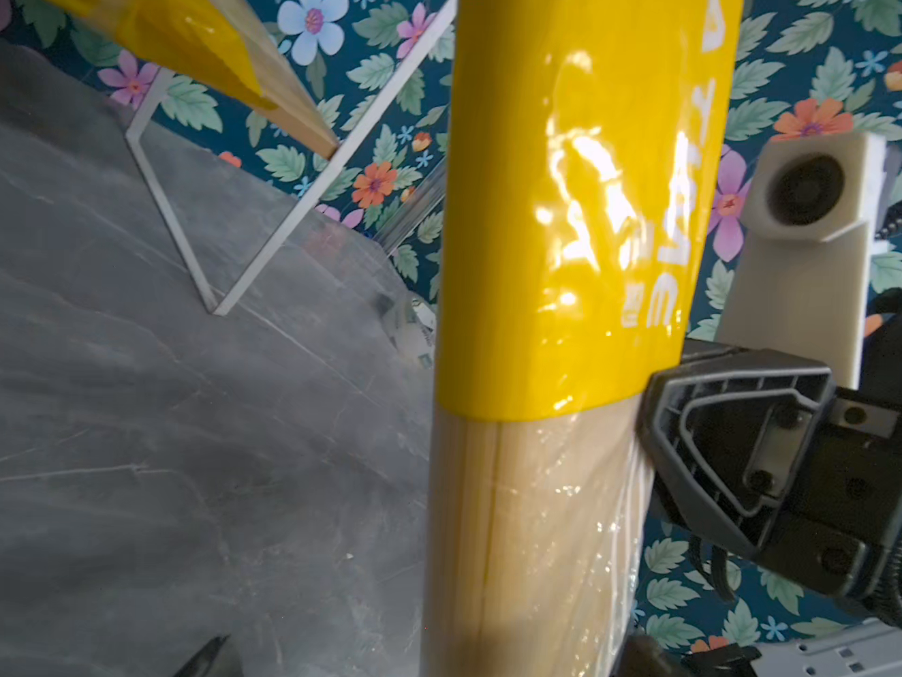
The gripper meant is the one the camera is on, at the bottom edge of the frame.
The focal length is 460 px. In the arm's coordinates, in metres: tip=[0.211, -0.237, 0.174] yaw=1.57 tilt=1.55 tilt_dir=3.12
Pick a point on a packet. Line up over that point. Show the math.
Packet: at (558, 271)
Going straight down, the gripper lands: below the image
Offset right in the image ≈ -0.032 m
Offset up in the image ≈ 0.027 m
Image right, in the arm's axes = (cos(yaw), sin(yaw)) = (cos(1.57), sin(1.57)) = (0.001, 1.000)
Image up, in the arm's axes = (-sin(yaw), cos(yaw)) = (-1.000, 0.001)
Move = offset right × image right + offset up × image up = -0.032 × (0.001, 1.000) + 0.027 × (-1.000, 0.001) = (-0.027, -0.032) m
Target = tip + move = (0.211, -0.237) + (-0.027, -0.032) = (0.184, -0.269) m
Length of the move = √((-0.027)² + (-0.032)²) = 0.042 m
Already lined up (within 0.02 m)? 0.042 ≥ 0.02, so no
